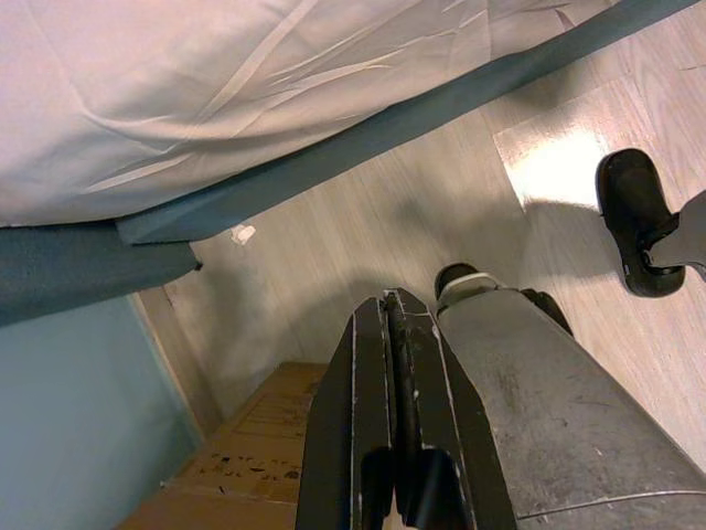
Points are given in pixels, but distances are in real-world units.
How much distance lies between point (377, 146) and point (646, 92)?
358 millimetres

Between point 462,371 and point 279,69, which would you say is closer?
point 462,371

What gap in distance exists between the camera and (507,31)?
0.373 metres

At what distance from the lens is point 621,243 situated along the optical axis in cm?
59.4

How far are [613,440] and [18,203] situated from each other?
0.434 m

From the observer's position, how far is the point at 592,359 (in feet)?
0.495

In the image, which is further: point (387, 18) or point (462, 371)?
point (387, 18)

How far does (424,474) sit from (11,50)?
0.375 metres

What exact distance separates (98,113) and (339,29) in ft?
0.570

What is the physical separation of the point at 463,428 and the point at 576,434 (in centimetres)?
6.8

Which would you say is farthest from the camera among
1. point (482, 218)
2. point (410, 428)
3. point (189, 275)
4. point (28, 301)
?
point (189, 275)

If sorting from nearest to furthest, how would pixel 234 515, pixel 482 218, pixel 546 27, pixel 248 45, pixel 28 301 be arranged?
1. pixel 248 45
2. pixel 234 515
3. pixel 546 27
4. pixel 28 301
5. pixel 482 218

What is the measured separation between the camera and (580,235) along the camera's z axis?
0.614 meters

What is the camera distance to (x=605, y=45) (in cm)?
58.5

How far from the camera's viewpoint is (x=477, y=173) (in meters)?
0.633

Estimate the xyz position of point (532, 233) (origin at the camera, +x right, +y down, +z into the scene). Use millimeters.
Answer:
(237, -34, 625)

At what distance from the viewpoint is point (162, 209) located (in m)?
0.491

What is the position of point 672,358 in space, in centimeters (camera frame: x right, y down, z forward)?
(42.1, 13.7, 60.6)

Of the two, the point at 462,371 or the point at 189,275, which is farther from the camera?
the point at 189,275

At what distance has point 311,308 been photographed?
2.284 ft

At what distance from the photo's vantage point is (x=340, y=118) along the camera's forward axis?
383mm

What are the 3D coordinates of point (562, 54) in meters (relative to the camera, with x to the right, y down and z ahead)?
(0.241, -0.244, 0.542)

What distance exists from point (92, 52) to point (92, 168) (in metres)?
0.096
